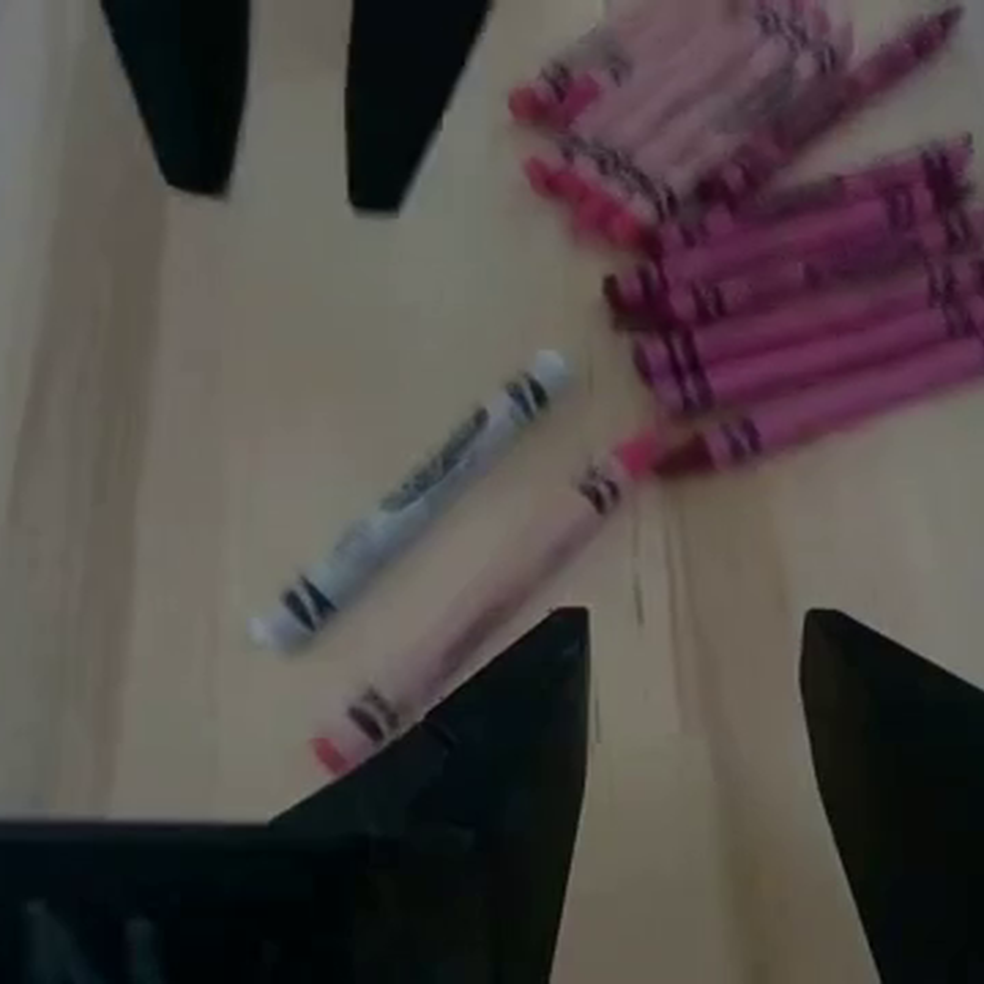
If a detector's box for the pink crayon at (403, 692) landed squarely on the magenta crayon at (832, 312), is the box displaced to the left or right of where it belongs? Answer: Right
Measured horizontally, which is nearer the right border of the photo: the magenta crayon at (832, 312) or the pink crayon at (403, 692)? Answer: The magenta crayon
